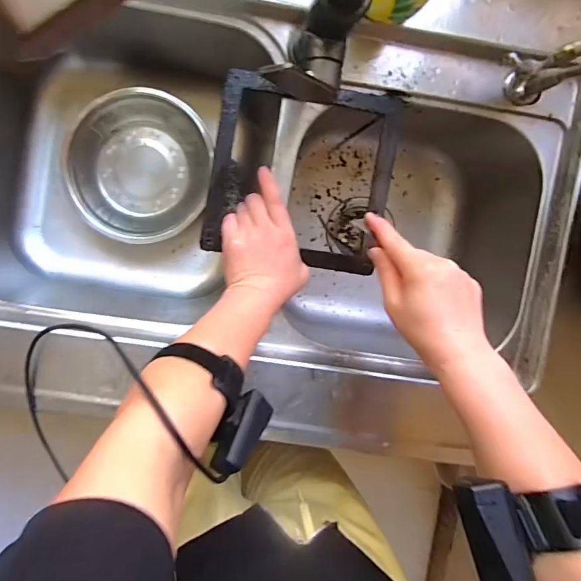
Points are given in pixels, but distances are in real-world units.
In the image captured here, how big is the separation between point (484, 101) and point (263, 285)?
0.336 meters

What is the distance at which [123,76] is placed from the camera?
1.789 ft

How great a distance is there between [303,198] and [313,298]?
0.157 meters

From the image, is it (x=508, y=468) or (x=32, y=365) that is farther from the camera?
(x=32, y=365)

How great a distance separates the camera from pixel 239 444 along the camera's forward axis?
0.343 meters

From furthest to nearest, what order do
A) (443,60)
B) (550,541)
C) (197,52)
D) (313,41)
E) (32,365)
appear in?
(197,52)
(443,60)
(32,365)
(313,41)
(550,541)

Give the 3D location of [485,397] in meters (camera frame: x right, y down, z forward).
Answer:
(0.147, 0.081, 0.364)

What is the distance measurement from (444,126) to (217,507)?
0.580 meters

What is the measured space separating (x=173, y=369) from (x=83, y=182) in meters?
0.373

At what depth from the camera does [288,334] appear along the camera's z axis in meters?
0.498

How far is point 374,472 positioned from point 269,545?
44.7 centimetres

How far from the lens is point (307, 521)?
42.6 centimetres

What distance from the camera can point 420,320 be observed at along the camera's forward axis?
0.389 meters

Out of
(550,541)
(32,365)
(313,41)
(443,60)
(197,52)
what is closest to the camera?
(550,541)

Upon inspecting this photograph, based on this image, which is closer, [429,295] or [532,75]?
[429,295]

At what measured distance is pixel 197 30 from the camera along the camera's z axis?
53.9 cm

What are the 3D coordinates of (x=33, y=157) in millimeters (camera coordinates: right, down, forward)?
(-375, -194, 526)

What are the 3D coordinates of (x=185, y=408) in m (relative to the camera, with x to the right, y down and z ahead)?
(-0.076, 0.080, 0.285)

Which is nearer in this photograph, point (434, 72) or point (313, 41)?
point (313, 41)

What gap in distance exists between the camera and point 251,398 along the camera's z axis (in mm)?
372

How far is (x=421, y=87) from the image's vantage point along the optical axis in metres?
0.483

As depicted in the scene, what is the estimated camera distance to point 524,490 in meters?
0.342

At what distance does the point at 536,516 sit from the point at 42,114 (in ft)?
2.275
